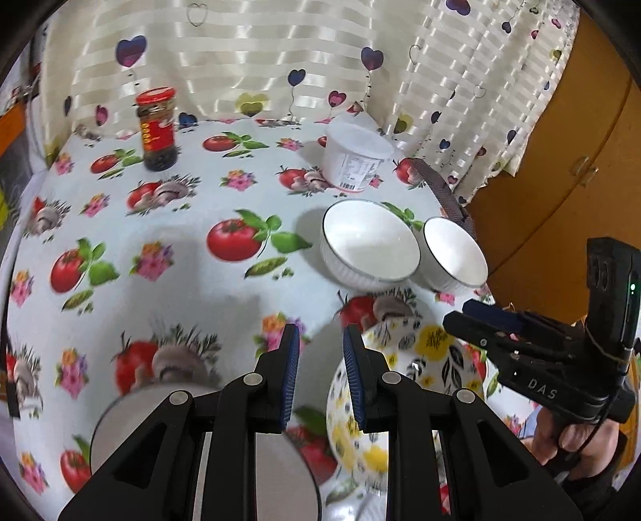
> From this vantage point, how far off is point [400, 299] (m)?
About 0.302 meters
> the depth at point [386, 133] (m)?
About 0.551 meters
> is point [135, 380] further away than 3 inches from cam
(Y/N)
Y
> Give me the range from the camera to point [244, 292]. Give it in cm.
About 25.4 centimeters
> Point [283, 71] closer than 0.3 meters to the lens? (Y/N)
N
